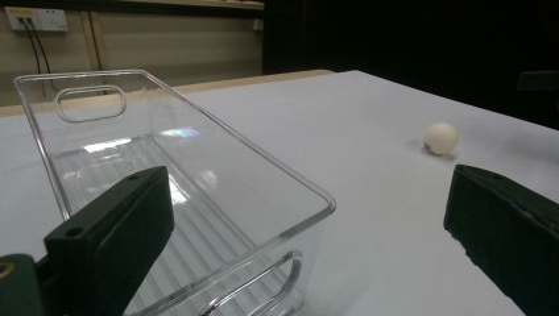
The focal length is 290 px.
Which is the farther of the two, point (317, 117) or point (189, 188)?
point (317, 117)

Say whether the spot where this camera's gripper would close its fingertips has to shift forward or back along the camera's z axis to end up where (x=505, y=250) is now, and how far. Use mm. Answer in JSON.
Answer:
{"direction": "back", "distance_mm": 52}

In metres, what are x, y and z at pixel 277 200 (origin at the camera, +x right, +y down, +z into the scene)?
(0.000, 0.026, 0.169)

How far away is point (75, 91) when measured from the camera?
253 mm

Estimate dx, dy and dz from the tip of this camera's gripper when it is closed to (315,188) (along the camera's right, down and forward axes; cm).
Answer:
(0.8, 0.9, 3.1)

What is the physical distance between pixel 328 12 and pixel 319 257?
1.086 meters

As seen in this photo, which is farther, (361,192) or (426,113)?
(426,113)

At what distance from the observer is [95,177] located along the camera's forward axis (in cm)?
24.4

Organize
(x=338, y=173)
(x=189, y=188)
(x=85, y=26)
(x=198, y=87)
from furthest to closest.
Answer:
(x=85, y=26) > (x=198, y=87) > (x=338, y=173) > (x=189, y=188)

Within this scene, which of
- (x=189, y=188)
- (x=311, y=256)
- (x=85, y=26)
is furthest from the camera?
(x=85, y=26)

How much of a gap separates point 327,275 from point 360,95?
0.426m

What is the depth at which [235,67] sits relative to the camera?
1855mm

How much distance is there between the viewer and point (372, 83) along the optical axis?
0.630m

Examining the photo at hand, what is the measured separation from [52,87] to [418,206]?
0.339 m

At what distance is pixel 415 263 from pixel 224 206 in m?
0.145

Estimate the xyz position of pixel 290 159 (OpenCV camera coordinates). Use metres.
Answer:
(0.013, 0.003, 0.306)

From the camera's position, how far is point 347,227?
225mm

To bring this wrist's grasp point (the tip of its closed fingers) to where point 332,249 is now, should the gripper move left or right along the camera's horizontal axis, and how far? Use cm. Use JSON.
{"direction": "right", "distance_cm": 2.8}

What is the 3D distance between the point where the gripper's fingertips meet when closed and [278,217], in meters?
0.068

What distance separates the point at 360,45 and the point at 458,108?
22.02 inches

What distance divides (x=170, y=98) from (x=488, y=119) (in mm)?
536

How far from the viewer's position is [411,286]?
0.601ft

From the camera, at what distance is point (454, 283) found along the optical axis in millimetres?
189

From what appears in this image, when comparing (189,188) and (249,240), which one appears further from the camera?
(189,188)

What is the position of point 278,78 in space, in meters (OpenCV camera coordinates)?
(0.002, -0.178, 0.643)

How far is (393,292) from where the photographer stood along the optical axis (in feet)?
0.584

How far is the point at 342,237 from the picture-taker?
0.215 meters
